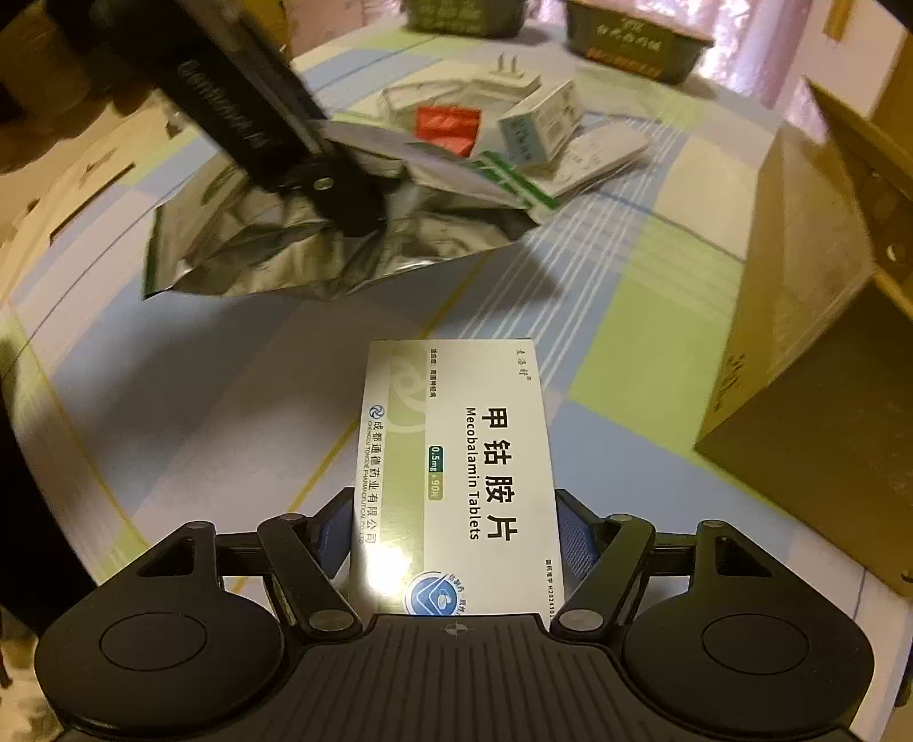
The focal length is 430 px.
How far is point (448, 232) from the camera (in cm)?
16.4
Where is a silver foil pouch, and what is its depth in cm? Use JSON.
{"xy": [226, 238], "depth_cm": 12.3}
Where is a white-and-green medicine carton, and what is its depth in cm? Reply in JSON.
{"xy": [455, 490], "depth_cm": 12.9}
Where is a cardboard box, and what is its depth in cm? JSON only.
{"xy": [810, 413], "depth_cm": 11.0}
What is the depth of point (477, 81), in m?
0.31
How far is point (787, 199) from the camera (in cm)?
16.3
